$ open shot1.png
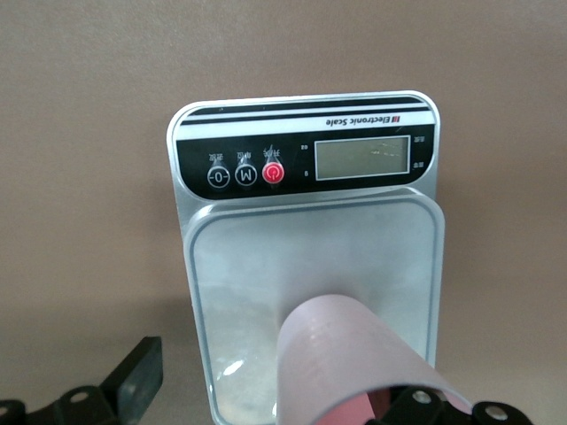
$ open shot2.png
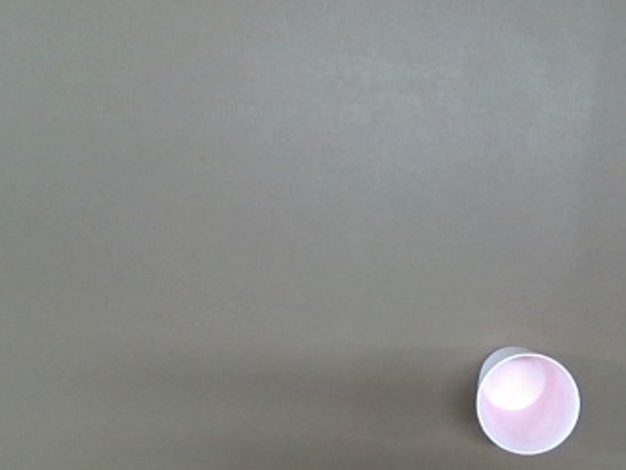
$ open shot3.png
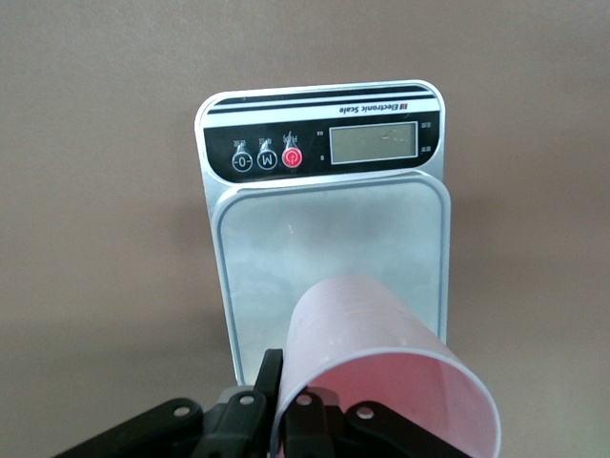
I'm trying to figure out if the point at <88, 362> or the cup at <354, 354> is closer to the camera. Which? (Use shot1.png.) The cup at <354, 354>.
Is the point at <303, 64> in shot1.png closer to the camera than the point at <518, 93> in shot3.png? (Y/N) Y.
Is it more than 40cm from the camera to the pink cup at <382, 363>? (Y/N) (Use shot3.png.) N.
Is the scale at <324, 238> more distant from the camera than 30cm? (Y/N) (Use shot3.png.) N.
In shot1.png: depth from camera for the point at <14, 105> 17.8cm.
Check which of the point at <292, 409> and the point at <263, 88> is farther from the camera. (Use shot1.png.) The point at <263, 88>.
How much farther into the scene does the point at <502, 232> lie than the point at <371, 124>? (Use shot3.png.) 5.4cm.
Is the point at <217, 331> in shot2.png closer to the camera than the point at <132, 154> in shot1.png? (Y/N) N.
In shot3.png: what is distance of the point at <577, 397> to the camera 33.9cm.
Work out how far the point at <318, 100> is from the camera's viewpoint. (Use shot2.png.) 59.6cm.
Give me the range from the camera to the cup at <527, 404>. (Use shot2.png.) 58.6cm.
